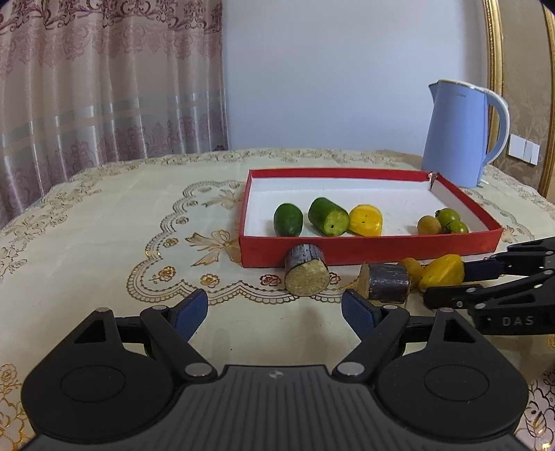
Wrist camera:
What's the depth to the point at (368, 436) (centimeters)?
approx. 3.6 centimeters
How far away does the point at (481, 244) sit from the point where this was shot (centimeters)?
approx. 23.5 centimeters
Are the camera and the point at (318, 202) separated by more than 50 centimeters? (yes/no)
no
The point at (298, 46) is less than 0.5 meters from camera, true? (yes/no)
no
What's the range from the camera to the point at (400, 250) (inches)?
approx. 9.1 inches
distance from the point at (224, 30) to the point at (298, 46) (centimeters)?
approx. 41.6 centimeters
